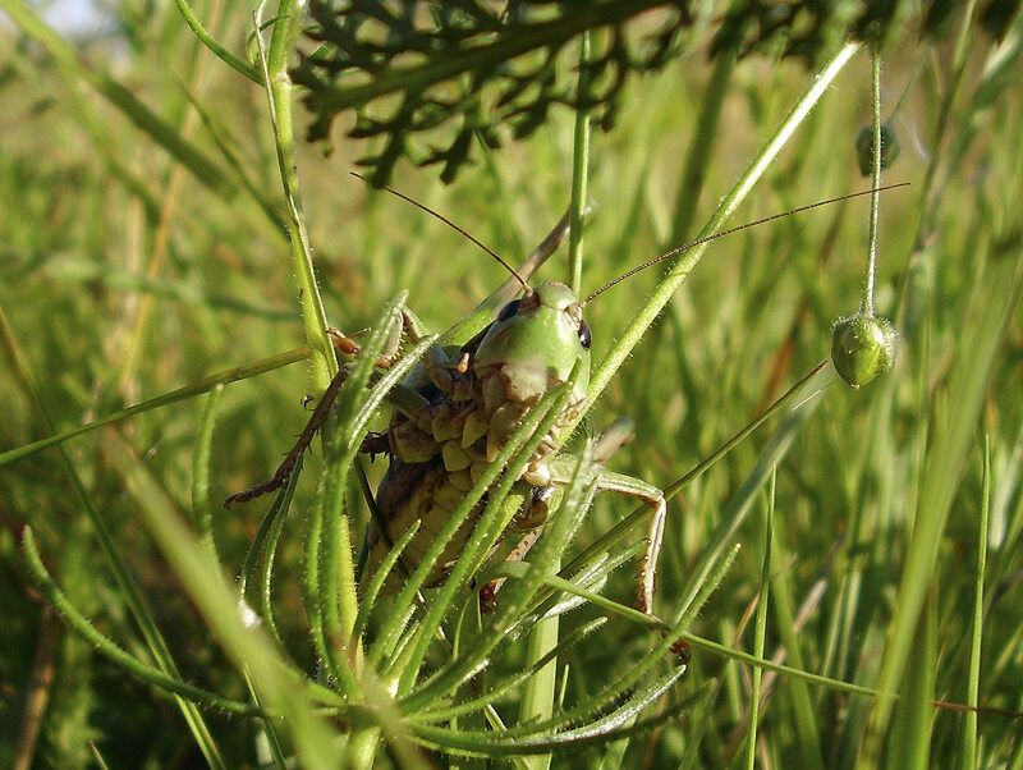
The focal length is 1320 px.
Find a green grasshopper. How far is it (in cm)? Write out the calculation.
Location: (486, 418)
Edge pixels: (230, 500), (865, 193)
Size in pixels = √((865 − 230)² + (500 − 193)²) = 705 px
Real size ≈ 6.3 cm
Distance from the camera = focal length × real size ÷ size in pixels = 1320 × 6.3 ÷ 705 = 11.8 cm
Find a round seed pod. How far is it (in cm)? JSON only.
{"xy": [863, 348], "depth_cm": 9.9}
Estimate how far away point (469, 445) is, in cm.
11.7
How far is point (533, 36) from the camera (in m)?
0.093
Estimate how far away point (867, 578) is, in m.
0.134
